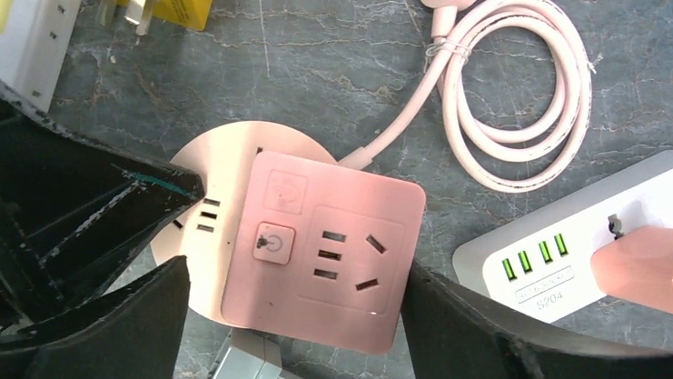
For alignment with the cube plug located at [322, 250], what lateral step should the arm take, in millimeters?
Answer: Roughly 10 mm right for the cube plug located at [322, 250].
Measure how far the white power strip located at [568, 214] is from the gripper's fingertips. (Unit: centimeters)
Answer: 15.8 cm.
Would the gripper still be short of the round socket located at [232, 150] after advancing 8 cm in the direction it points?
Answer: No
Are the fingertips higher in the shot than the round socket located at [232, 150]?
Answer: No.
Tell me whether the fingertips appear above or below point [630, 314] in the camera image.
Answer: In the camera image, the fingertips are above point [630, 314].
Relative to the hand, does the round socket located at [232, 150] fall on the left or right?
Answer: Looks like left.
